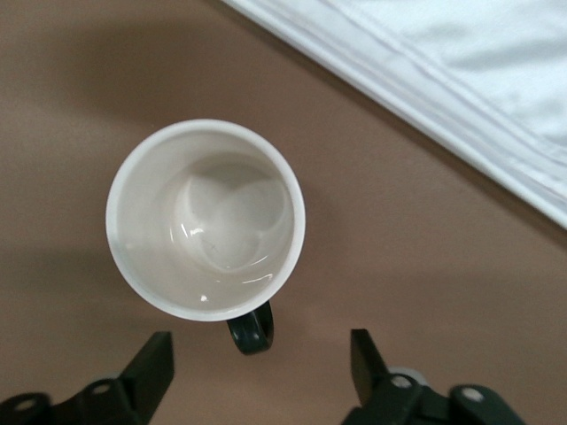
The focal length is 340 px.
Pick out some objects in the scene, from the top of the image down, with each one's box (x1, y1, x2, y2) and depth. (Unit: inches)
- white cloth: [225, 0, 567, 228], 9.3 in
- white mug: [106, 120, 306, 353], 8.9 in

